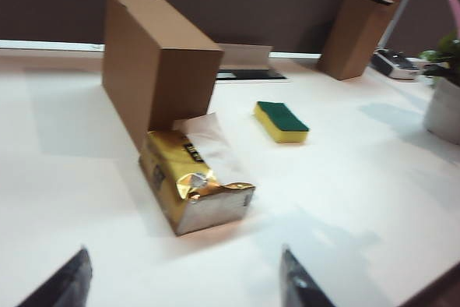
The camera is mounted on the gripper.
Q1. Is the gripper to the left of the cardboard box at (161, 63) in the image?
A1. No.

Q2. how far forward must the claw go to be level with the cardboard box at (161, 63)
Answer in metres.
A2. Around 0.350 m.

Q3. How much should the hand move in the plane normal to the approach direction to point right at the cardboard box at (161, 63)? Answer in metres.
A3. Left: 0.065 m; down: 0.070 m.

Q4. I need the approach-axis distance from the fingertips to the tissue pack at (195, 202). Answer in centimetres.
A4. Around 23.8 cm.

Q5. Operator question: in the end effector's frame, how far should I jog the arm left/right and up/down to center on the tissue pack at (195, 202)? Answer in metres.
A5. Left: 0.019 m; down: 0.192 m.

